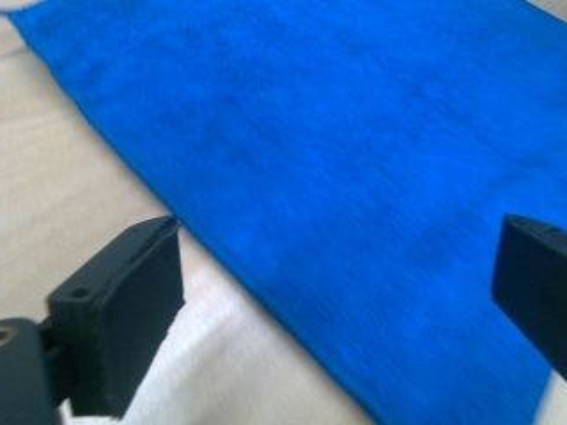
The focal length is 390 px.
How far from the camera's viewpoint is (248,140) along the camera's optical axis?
7.44 inches

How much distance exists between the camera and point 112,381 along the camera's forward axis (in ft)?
0.22

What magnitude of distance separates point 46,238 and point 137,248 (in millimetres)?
102

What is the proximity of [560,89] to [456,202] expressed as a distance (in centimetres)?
12.7

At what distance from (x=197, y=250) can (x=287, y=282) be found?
0.04m

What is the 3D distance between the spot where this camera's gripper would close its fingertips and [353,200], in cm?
6.9

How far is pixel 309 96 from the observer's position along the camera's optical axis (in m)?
0.21

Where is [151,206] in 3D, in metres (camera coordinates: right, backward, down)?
(-0.057, -0.169, -0.003)

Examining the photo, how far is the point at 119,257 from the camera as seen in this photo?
0.08 m

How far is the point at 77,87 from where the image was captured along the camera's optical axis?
19.5 centimetres

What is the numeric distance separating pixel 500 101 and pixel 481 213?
0.09 metres

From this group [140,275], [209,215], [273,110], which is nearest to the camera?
[140,275]

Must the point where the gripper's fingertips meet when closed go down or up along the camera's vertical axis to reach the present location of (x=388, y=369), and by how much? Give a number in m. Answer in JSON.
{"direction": "down", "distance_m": 0.052}

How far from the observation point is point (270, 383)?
0.455 feet

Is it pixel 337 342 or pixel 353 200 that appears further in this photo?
pixel 353 200

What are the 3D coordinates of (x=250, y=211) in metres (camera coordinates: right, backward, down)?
(-0.014, -0.170, 0.000)

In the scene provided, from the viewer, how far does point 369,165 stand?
0.19 meters

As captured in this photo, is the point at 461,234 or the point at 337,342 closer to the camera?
the point at 337,342

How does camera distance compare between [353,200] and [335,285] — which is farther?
[353,200]

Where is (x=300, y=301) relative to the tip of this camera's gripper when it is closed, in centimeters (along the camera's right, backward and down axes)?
(-0.7, -3.9, 2.8)

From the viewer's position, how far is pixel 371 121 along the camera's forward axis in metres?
0.20

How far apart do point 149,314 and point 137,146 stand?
0.12 metres

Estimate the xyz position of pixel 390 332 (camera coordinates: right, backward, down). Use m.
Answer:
(0.042, -0.150, 0.047)

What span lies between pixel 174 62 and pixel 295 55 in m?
0.07

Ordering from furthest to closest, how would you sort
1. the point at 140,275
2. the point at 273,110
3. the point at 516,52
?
the point at 516,52 > the point at 273,110 > the point at 140,275

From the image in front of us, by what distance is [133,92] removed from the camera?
19.7 cm

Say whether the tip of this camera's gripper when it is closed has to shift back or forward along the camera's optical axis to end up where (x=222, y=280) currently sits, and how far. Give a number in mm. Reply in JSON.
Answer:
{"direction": "forward", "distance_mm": 43}
